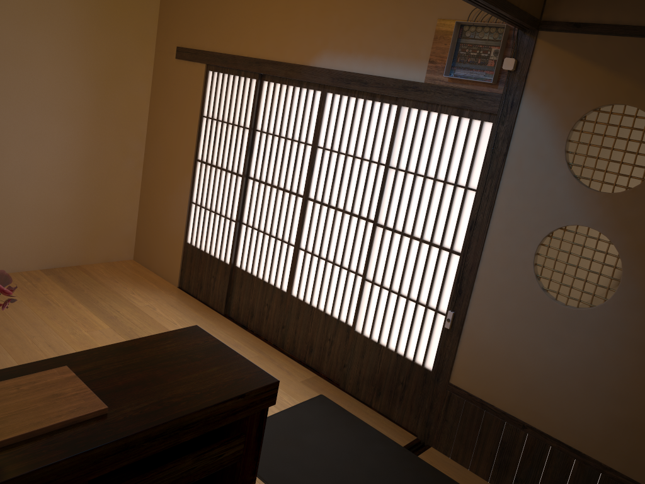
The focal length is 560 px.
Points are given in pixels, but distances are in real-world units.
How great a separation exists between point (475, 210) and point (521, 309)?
586 mm

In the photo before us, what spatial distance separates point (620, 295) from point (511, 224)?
2.06ft

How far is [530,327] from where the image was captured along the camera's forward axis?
2.96 m

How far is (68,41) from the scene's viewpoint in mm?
4582

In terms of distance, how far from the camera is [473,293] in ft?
10.4

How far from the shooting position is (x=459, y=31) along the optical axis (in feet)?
10.2

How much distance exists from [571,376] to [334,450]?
1348 mm

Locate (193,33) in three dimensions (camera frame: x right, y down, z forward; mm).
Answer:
(-1097, -1635, 4754)

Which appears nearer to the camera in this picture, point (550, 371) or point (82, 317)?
point (550, 371)

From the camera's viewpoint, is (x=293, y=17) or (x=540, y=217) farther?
(x=293, y=17)

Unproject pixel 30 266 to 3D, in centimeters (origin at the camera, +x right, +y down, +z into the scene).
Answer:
(-255, 36, 488)

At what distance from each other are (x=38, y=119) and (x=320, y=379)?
3099 mm

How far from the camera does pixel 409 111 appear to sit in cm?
339

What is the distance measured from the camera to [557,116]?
2806 millimetres

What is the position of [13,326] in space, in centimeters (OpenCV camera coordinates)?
(-216, 70, 390)

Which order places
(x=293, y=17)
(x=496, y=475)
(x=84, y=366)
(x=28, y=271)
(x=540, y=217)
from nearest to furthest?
(x=84, y=366)
(x=540, y=217)
(x=496, y=475)
(x=293, y=17)
(x=28, y=271)

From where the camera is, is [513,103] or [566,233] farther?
[566,233]

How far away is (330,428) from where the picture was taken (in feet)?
11.1

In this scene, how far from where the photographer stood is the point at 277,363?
4.06m

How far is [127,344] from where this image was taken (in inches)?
77.8

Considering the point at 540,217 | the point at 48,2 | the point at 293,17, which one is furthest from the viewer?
the point at 48,2

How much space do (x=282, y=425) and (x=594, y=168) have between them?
223cm

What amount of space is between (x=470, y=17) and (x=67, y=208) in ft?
12.3
